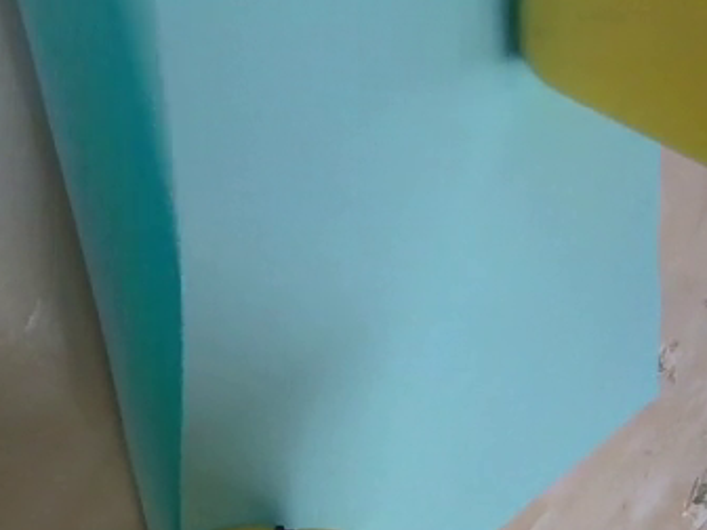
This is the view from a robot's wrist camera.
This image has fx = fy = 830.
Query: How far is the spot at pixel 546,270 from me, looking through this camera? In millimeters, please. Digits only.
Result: 114
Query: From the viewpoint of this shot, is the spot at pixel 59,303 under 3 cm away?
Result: Nope
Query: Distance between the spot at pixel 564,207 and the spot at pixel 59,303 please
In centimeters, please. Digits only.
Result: 7.1
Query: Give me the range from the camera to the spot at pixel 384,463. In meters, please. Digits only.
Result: 0.100
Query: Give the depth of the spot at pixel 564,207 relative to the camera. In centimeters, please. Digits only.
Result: 11.5
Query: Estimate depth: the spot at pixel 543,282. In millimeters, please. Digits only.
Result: 114
